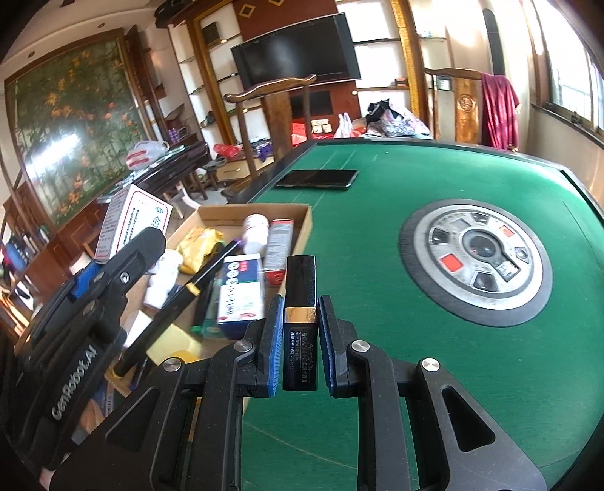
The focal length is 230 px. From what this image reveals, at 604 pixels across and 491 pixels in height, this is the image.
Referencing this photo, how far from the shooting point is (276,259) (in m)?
0.248

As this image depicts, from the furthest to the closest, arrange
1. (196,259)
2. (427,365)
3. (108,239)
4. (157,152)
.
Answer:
1. (157,152)
2. (196,259)
3. (108,239)
4. (427,365)

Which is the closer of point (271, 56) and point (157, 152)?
point (157, 152)

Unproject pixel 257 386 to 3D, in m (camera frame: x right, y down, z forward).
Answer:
(-0.013, 0.046, 0.065)

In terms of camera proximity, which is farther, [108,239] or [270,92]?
[270,92]

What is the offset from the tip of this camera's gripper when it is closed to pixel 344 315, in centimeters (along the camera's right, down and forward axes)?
(4.2, 2.9, 8.2)

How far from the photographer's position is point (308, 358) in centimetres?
10.0

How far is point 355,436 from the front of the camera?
0.123m

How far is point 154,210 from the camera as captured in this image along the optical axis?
0.126 metres

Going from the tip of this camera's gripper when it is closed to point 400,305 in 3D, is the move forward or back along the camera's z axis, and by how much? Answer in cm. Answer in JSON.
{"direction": "forward", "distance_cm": 7.3}

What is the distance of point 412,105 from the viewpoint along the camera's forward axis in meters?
1.572

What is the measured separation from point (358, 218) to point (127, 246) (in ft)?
0.944

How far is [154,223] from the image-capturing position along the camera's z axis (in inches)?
4.99

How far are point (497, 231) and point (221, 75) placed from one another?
293.0 cm

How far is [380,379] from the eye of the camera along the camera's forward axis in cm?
6.1

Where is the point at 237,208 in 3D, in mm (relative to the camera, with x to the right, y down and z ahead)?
(-92, -57, 338)

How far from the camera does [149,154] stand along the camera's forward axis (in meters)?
1.373

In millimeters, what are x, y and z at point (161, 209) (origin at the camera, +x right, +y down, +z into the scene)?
(-89, -24, 131)

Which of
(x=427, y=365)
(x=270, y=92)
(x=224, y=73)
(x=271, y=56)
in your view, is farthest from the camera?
(x=224, y=73)

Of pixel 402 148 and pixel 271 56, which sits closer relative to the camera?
pixel 402 148

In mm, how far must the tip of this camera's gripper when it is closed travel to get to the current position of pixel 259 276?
80

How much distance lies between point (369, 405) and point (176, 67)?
3532 millimetres

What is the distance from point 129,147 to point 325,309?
3272 mm

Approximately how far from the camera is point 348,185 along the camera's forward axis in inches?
15.32

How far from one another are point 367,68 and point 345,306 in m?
2.196

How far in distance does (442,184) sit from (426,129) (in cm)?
169.1

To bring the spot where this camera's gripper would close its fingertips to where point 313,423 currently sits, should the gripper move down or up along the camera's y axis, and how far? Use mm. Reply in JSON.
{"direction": "down", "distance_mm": 97}
